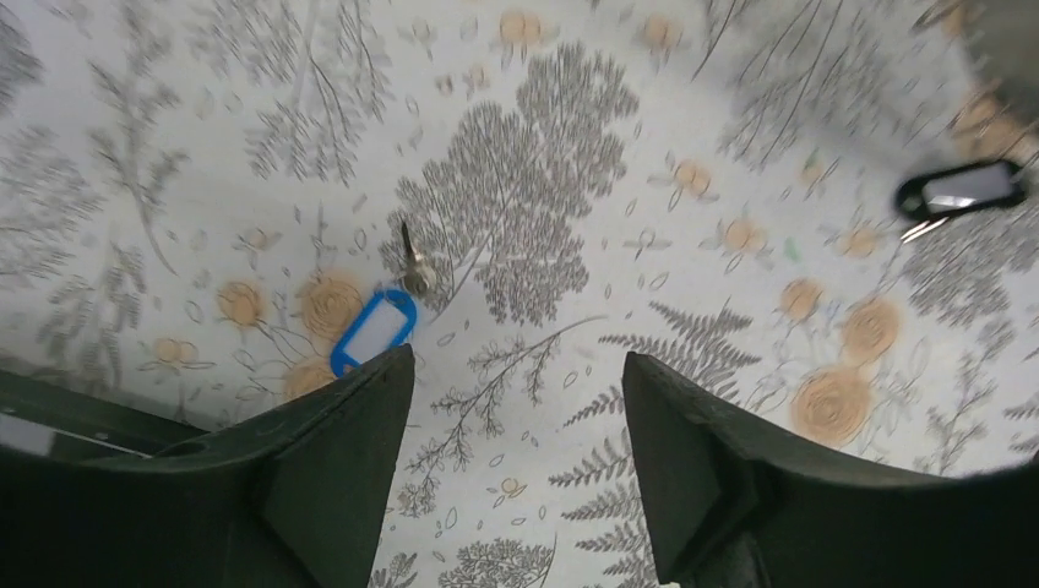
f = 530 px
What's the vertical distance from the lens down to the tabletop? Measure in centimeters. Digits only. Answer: 23.1
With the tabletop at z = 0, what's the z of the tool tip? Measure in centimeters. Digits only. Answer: 8.7
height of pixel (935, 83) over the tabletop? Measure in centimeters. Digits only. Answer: 0.0
